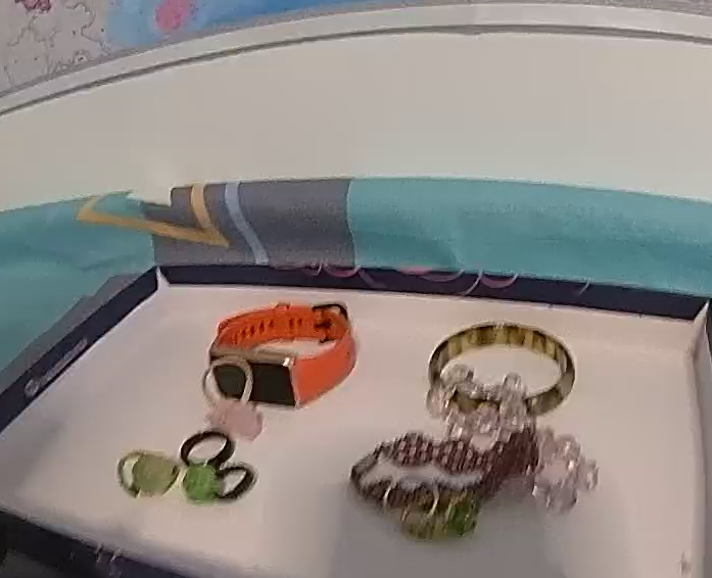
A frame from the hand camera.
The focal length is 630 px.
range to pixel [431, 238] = 37.5 cm
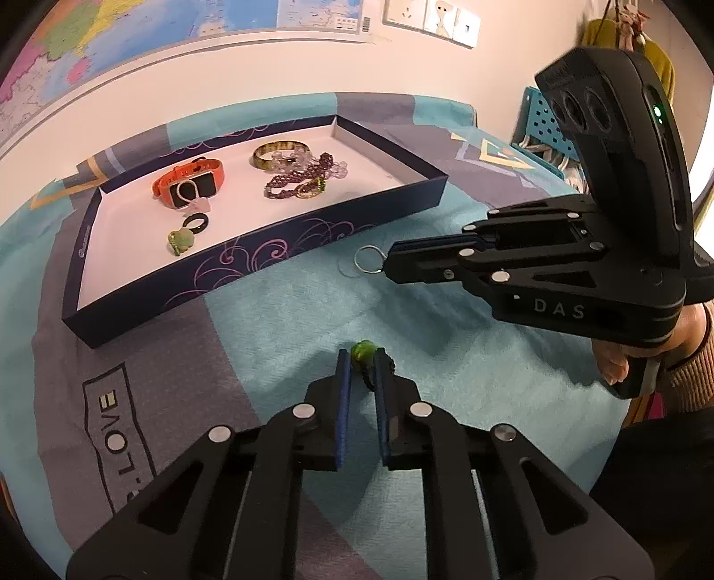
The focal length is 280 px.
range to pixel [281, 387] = 11.9 cm
